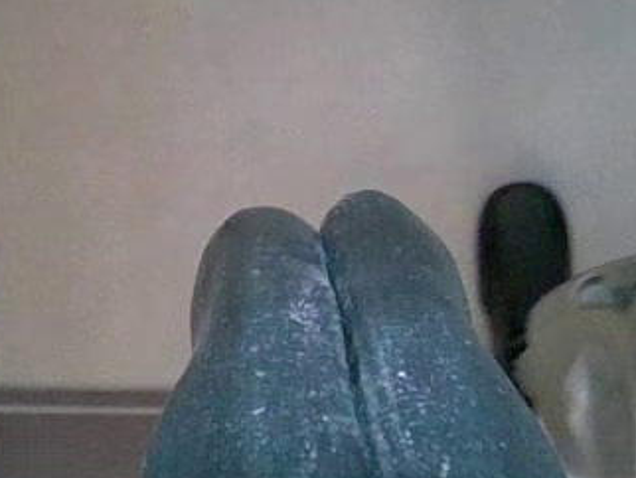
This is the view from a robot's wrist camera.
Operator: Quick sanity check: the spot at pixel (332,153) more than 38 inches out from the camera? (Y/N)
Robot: N
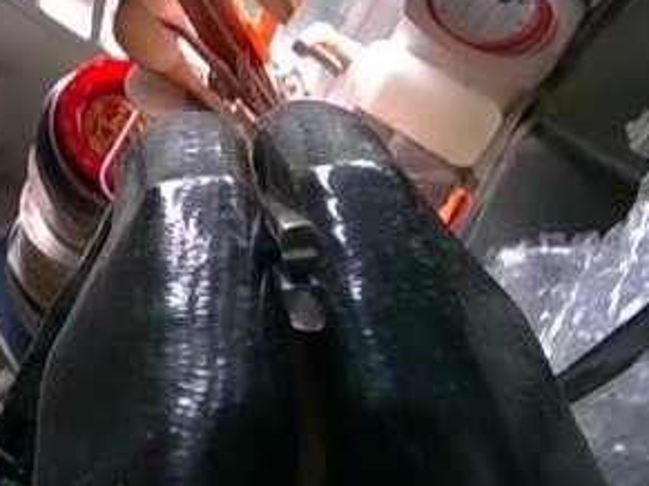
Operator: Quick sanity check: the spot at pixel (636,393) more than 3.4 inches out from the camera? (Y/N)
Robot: Y
